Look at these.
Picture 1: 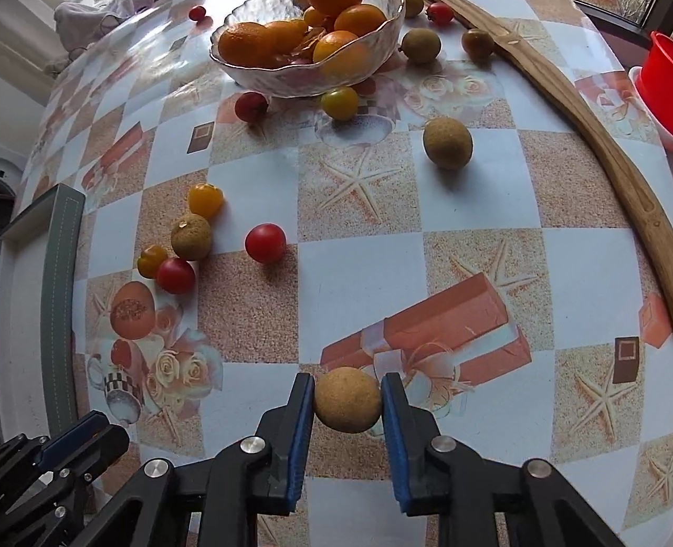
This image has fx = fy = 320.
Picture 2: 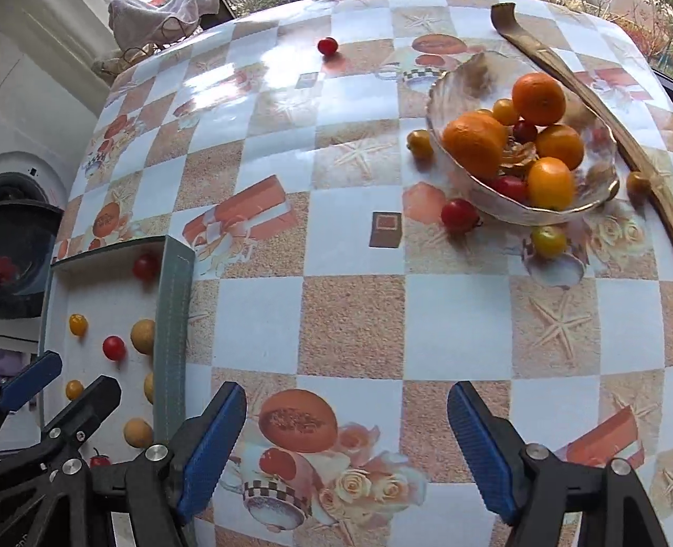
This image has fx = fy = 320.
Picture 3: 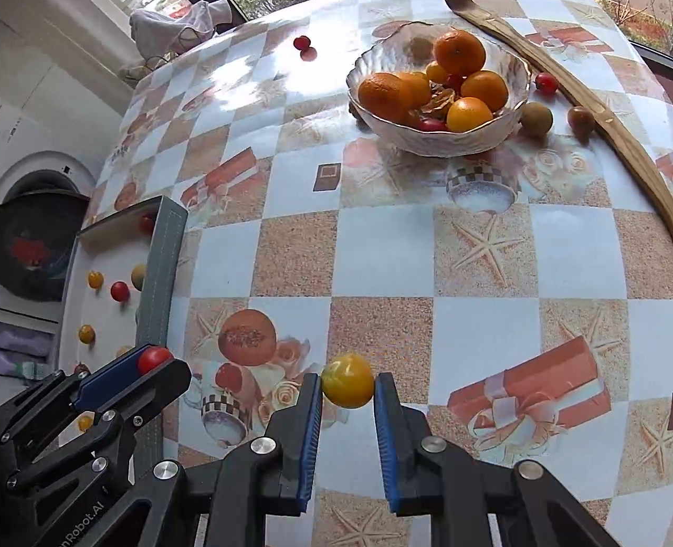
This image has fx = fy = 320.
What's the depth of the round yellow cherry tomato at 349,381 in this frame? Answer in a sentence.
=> From the look of it, the round yellow cherry tomato at 349,381 is 110 mm from the camera.
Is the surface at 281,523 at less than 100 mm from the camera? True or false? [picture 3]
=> false
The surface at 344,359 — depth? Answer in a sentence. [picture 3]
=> The camera is separated from the surface at 344,359 by 117 mm.
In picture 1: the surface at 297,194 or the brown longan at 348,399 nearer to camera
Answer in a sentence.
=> Of the surface at 297,194 and the brown longan at 348,399, nearest the camera position is the brown longan at 348,399.
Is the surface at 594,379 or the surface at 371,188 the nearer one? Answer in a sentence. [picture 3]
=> Depth-wise, of the surface at 594,379 and the surface at 371,188, the nearer is the surface at 594,379.
